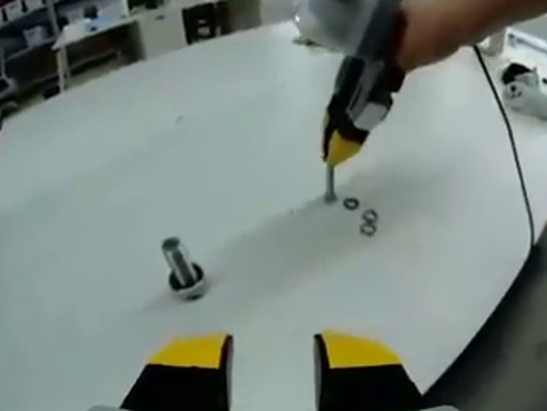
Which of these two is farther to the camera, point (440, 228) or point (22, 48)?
point (22, 48)

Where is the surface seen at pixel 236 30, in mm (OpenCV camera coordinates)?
(-404, -1915, 3226)

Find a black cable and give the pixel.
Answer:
[513, 146]

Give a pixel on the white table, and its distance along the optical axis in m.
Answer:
(140, 152), 0.525 m

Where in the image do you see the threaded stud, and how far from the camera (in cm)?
(182, 265), 28.6 cm

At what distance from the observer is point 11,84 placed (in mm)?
2977

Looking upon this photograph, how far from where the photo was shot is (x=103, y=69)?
3.51m

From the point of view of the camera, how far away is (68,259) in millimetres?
354

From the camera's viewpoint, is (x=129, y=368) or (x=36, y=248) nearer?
(x=129, y=368)

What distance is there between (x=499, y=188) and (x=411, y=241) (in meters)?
0.18

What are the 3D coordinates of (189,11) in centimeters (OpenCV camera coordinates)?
(-91.6, -211.7, 307.2)

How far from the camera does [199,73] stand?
80.5cm

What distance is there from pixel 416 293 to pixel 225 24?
379.0cm

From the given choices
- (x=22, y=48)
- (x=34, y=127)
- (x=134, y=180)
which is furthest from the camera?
(x=22, y=48)

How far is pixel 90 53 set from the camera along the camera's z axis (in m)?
3.66

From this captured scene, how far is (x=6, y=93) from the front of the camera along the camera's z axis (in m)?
2.97

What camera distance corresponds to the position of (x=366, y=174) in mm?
427

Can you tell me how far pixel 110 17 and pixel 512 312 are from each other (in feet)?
11.09

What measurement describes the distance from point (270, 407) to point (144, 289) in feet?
0.58

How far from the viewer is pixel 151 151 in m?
0.52
